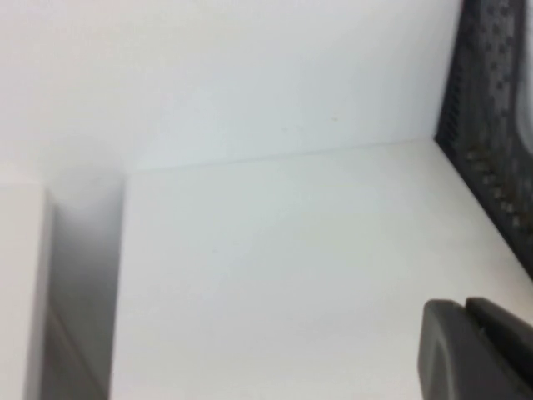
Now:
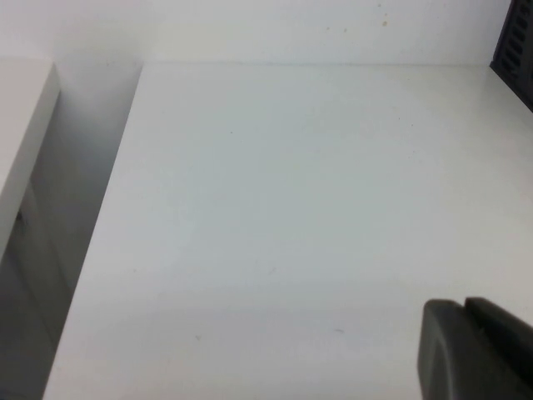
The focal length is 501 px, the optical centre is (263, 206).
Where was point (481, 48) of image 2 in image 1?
[425, 122]
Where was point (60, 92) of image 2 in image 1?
[56, 208]
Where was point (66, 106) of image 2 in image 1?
[62, 217]
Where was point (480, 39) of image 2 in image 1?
[423, 115]
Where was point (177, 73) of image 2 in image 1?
[159, 185]
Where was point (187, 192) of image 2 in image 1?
[182, 323]
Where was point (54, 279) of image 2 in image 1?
[71, 356]
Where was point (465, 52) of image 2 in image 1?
[411, 127]
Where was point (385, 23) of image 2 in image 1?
[336, 116]
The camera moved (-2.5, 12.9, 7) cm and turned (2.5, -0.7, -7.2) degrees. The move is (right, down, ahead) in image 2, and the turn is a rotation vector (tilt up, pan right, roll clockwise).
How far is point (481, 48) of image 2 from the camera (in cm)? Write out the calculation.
Match in image 1: (425, 122)
Lens distortion: small
Without the rotation = (425, 122) rotated by (-2.5, 0.7, 7.2) degrees = (439, 165)
Disparity in y = 165 - 48 = 117 px
Pixels from centre = 165 - 206 = -41 px
Depth = (focal length × move down - pixels from centre × move ahead) / disparity = (501 × 12.9 - (-41) × 7) / 117 = (6462.9 - (-287)) / 117 = 6749.9 / 117 = 57.7 cm
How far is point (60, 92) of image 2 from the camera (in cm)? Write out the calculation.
Match in image 1: (56, 208)
Lens distortion: small
Without the rotation = (56, 208) rotated by (-2.5, 0.7, 7.2) degrees = (63, 204)
Disparity in y = 204 - 92 = 112 px
Pixels from centre = 204 - 206 = -2 px
Depth = (focal length × move down - pixels from centre × move ahead) / disparity = (501 × 12.9 - (-2) × 7) / 112 = (6462.9 - (-14)) / 112 = 6476.9 / 112 = 57.8 cm
